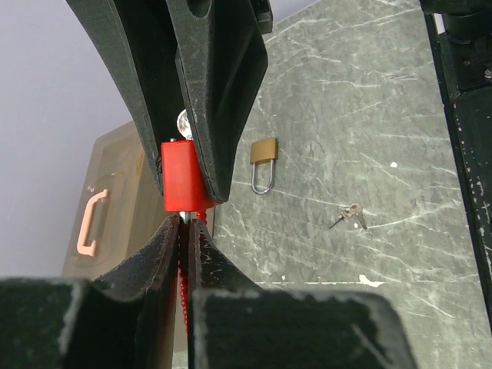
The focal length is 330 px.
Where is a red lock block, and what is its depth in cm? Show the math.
Pixel: (186, 197)
Endpoints: (182, 140), (190, 212)
Size in pixels = √((190 - 182)² + (212 - 140)²) = 72 px
Actual size ≈ 3.0 cm
Depth = focal length · actual size / size in pixels = 330 · 3.0 / 72 = 13.8 cm
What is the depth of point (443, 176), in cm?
44.5
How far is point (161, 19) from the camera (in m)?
0.149
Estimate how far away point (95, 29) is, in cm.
13.0
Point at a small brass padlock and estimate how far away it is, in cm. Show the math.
Pixel: (265, 146)
Endpoints: (261, 194), (264, 139)
Size in pixels = √((264 - 261)² + (194 - 139)²) = 55 px
Actual size ≈ 11.0 cm
Depth = focal length · actual size / size in pixels = 330 · 11.0 / 55 = 66.0 cm
